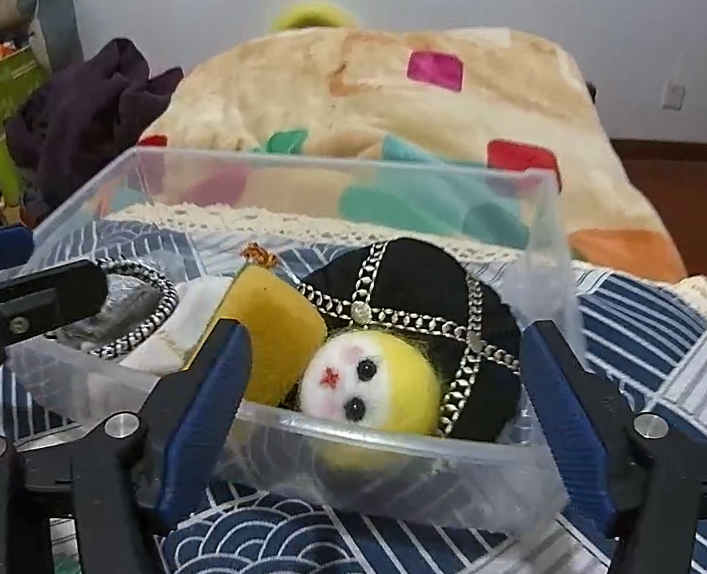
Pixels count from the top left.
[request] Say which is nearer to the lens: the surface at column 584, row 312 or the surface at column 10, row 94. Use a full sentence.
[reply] Depth-wise, of the surface at column 584, row 312 and the surface at column 10, row 94, the nearer is the surface at column 584, row 312.
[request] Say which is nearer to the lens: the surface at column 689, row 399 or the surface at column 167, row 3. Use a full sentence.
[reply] Depth-wise, of the surface at column 689, row 399 and the surface at column 167, row 3, the nearer is the surface at column 689, row 399.
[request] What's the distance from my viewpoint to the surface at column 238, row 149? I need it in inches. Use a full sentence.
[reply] The camera sees the surface at column 238, row 149 at a depth of 24.3 inches.
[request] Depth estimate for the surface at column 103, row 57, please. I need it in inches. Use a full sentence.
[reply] From the viewpoint of this photo, the surface at column 103, row 57 is 28.4 inches away.
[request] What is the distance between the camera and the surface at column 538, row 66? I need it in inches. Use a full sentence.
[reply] The depth of the surface at column 538, row 66 is 26.4 inches.
